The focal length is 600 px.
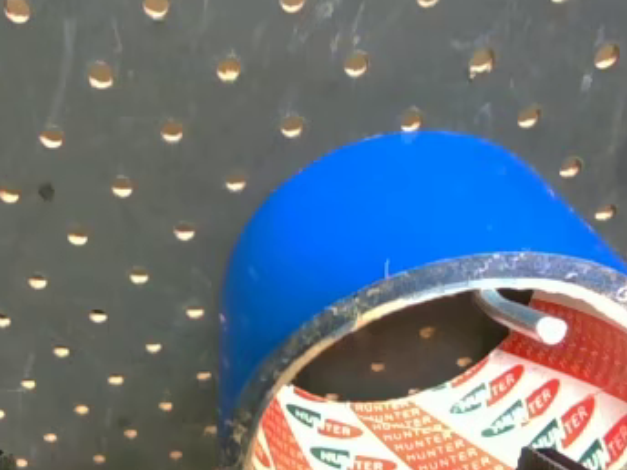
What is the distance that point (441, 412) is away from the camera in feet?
0.62

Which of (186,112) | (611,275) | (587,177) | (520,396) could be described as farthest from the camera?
(520,396)

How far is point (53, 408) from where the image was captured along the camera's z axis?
0.574ft

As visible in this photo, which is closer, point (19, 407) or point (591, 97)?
point (591, 97)

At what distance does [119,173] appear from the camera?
0.14 meters

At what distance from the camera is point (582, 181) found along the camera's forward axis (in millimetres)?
157

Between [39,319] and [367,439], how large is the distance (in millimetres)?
104

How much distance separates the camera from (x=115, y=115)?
5.12 inches

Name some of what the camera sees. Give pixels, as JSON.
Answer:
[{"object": "blue tape roll", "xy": [398, 252]}, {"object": "hook", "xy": [529, 317]}]

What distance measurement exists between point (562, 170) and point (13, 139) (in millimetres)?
131

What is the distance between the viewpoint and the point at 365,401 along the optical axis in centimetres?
19.4

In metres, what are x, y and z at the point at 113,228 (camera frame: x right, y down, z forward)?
(-0.049, -0.002, 0.145)

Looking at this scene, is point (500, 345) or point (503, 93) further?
point (500, 345)

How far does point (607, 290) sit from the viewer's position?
11.2 centimetres

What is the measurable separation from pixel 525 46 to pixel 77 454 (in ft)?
0.57

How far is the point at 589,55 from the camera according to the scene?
5.48 inches

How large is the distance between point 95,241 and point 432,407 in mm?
116

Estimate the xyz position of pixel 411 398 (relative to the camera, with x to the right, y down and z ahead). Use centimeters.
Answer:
(3.2, 5.3, 19.5)
